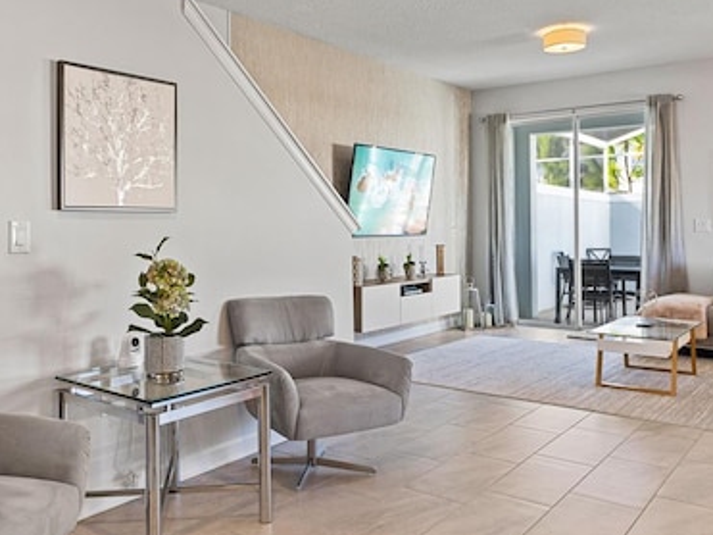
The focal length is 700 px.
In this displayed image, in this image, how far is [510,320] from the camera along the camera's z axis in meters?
8.51

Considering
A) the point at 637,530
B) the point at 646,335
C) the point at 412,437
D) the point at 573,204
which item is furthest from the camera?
the point at 573,204

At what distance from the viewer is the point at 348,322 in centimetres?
441

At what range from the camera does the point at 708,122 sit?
7288mm

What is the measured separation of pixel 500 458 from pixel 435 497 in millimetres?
670

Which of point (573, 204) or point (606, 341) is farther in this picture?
point (573, 204)

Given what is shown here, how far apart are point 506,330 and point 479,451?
4.39 meters

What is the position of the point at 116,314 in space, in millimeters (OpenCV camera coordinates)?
(-1060, 207, 3015)

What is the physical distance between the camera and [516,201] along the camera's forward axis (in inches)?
340

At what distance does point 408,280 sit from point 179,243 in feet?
13.5

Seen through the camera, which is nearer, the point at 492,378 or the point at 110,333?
the point at 110,333

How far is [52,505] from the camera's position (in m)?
2.04

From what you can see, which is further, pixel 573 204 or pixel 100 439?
pixel 573 204

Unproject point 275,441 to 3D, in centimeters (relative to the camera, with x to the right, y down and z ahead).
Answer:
(-47, 99, 403)

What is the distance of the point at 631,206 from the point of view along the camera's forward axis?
802cm

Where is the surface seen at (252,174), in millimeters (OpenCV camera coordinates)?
(-557, -499, 3689)

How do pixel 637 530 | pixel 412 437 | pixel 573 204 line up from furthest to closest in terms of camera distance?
pixel 573 204
pixel 412 437
pixel 637 530

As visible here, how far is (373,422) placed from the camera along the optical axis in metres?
3.38

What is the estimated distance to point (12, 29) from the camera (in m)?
2.58

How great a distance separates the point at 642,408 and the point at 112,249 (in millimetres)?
3568

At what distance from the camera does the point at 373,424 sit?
338cm

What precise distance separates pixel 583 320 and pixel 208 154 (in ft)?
19.6

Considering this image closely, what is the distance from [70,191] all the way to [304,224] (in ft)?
5.08
